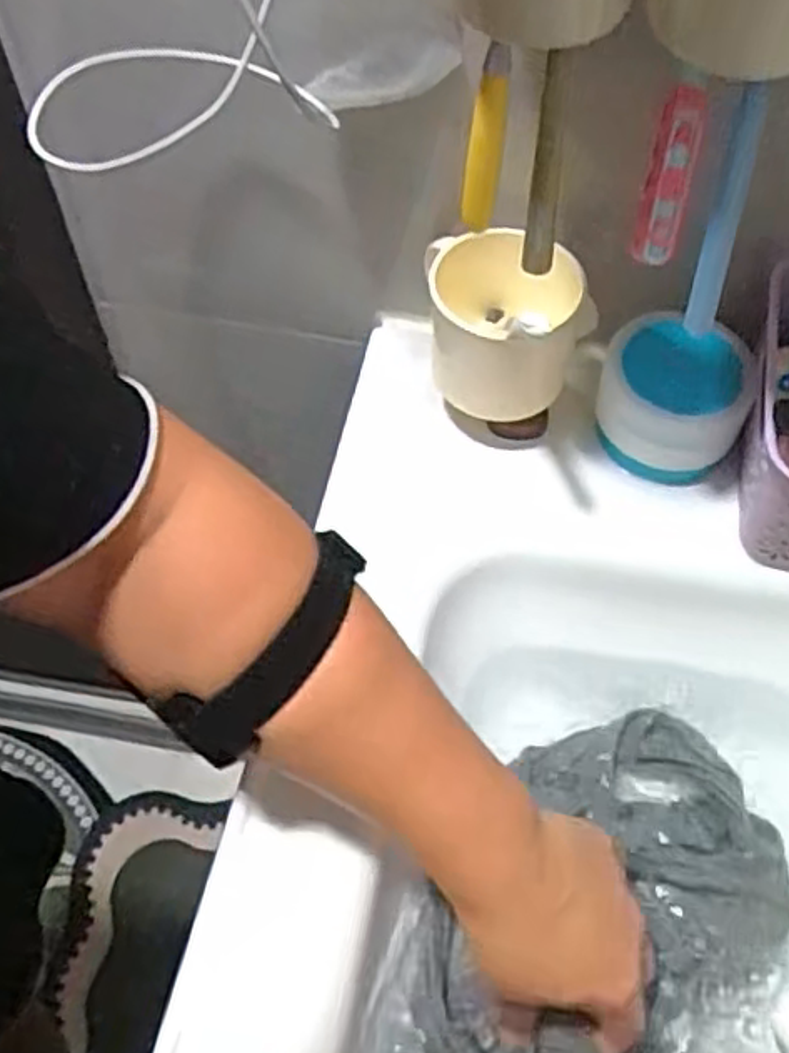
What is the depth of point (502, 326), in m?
0.524
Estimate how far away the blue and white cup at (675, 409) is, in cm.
56.9
